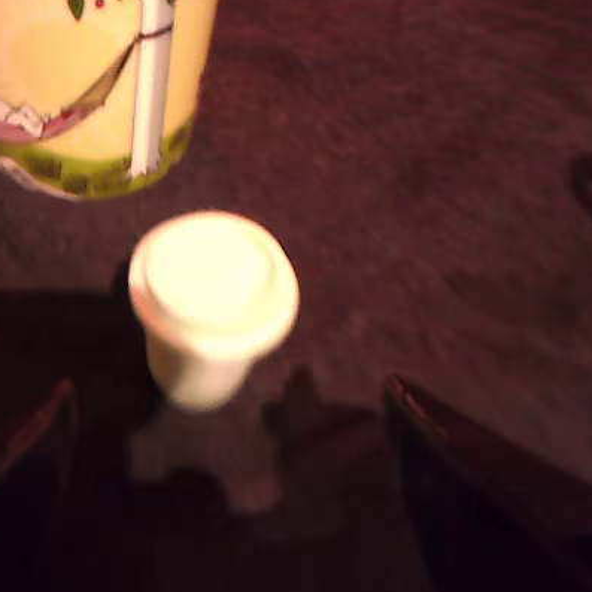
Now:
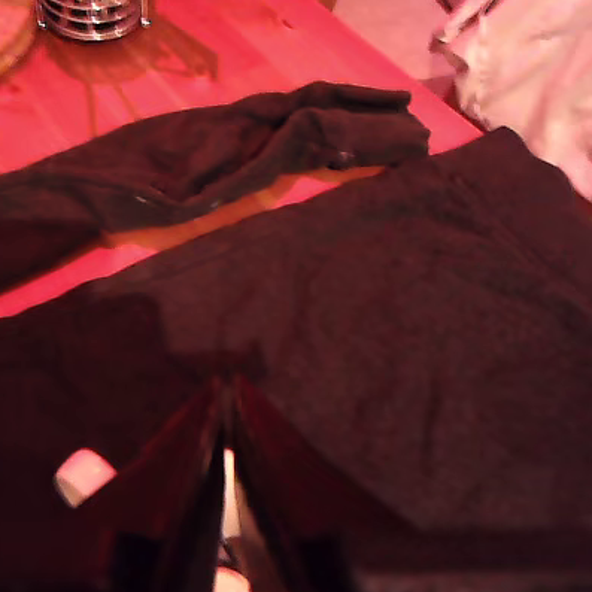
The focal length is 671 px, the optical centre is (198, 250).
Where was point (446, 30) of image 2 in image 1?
out of view
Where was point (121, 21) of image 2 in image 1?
out of view
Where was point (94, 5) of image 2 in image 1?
out of view
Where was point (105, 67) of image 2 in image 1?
out of view
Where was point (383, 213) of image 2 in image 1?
out of view
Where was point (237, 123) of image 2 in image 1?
out of view
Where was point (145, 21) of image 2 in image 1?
out of view
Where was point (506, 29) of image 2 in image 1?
out of view
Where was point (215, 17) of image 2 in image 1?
out of view
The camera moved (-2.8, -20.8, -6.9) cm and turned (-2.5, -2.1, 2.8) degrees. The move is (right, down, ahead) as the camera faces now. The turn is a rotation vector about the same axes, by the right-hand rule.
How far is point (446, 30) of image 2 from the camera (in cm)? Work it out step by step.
In image 1: out of view, so can't triangulate
Estimated depth ~ 63.2 cm
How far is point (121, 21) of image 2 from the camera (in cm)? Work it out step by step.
In image 1: out of view, so can't triangulate
Estimated depth ~ 53.3 cm
